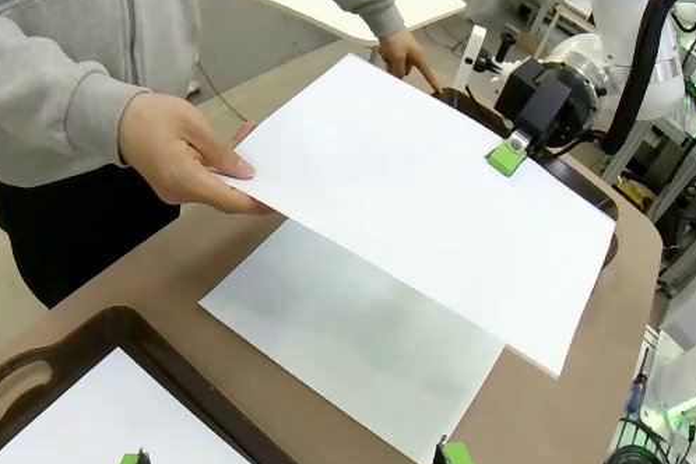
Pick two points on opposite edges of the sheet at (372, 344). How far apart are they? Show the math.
Real size ≈ 30.1 cm
Opposite edges: (246, 260), (467, 407)
Size in the image = √((467 - 246)² + (407 - 260)²) = 265 px
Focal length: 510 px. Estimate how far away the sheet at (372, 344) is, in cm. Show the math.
Depth = focal length × real size / size in the image = 510 × 30.1 / 265 = 57.9 cm
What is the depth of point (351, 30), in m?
0.987
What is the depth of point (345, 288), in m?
0.585
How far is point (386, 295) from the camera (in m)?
0.587
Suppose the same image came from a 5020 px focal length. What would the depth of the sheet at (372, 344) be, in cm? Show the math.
Depth = focal length × real size / size in the image = 5020 × 30.1 / 265 = 570.2 cm
